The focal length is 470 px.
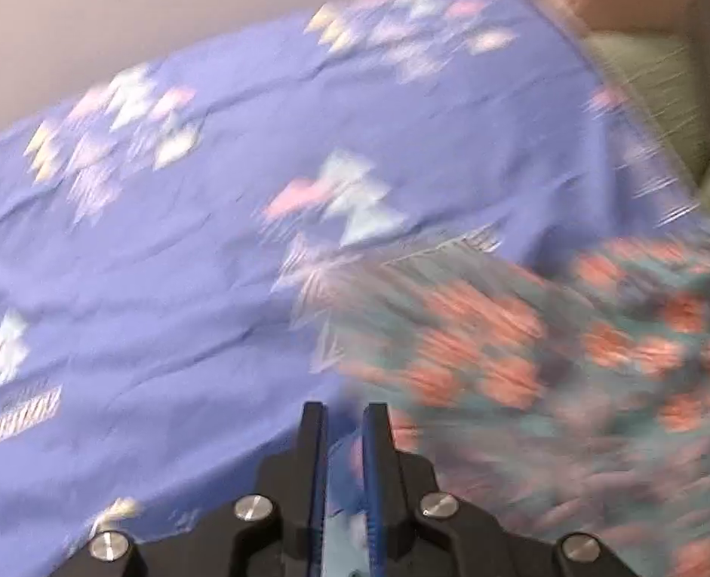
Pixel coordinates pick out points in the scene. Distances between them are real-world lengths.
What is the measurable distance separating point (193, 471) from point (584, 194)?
0.68 metres

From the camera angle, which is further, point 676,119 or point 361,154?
point 676,119

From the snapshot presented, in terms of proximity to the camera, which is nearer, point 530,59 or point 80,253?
point 80,253

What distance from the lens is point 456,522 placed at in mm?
71

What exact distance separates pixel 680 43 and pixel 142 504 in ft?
4.66

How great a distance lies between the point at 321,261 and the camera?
0.60 metres

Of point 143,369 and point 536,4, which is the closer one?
point 143,369

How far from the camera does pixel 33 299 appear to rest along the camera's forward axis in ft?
2.08

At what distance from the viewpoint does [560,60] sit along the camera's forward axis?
0.78 metres

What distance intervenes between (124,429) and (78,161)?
511 mm

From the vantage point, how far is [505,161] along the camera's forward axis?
701 millimetres

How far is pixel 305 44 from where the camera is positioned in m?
0.79

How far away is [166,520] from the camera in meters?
0.41

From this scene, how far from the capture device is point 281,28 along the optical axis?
81.2 centimetres

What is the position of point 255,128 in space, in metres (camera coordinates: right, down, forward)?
(-0.162, -0.263, 0.720)

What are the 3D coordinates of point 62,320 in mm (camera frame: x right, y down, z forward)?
(-454, 47, 619)

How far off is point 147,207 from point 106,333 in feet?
0.71

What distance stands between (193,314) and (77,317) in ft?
0.71

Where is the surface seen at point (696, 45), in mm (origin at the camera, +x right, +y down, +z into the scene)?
(911, -652, 856)

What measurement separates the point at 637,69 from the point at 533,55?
0.879 feet

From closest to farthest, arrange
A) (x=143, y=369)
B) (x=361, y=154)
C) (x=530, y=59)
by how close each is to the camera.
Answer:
(x=143, y=369) → (x=361, y=154) → (x=530, y=59)

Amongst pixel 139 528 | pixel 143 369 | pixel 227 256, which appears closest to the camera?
pixel 139 528

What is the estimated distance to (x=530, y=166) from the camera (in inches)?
27.54
